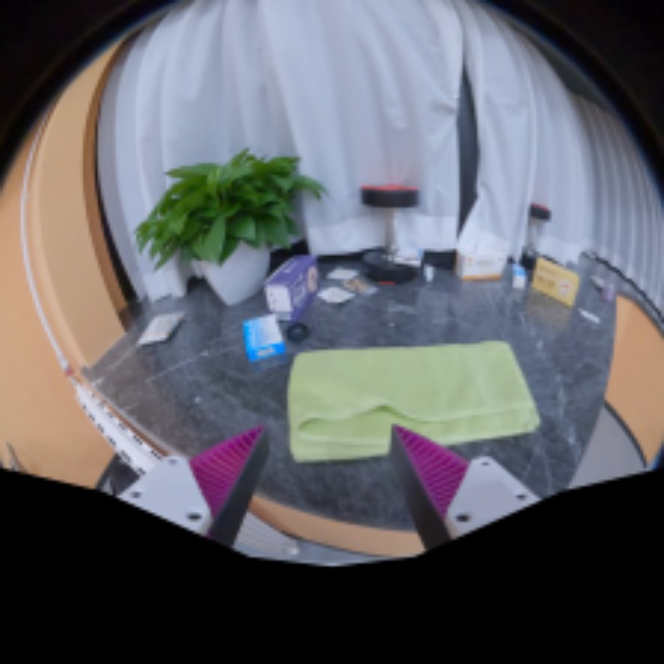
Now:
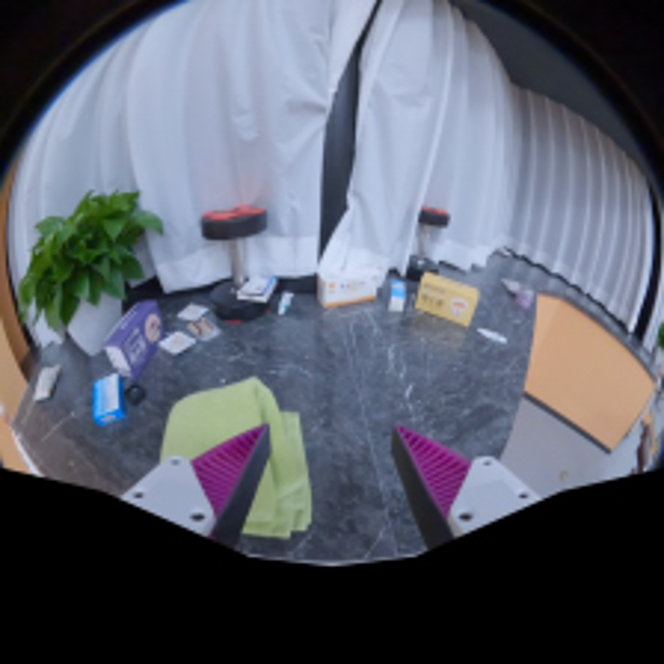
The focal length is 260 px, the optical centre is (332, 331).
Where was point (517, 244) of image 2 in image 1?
[599, 247]
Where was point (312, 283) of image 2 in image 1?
[451, 258]
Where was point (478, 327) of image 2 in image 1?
[579, 308]
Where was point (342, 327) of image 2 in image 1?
[481, 295]
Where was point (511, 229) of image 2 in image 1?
[593, 233]
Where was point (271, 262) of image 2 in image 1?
[416, 237]
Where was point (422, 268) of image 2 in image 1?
[532, 257]
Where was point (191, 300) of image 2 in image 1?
[338, 265]
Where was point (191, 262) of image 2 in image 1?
[342, 230]
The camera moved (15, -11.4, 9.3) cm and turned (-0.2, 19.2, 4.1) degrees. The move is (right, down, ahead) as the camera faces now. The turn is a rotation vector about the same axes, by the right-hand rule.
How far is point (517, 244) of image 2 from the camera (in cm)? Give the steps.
In image 1: (599, 247)
Lens distortion: too large to triangulate
Depth by eye: about 156.8 cm
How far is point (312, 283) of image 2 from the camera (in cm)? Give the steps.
In image 1: (451, 258)
Lens distortion: too large to triangulate
Depth by eye: about 72.6 cm
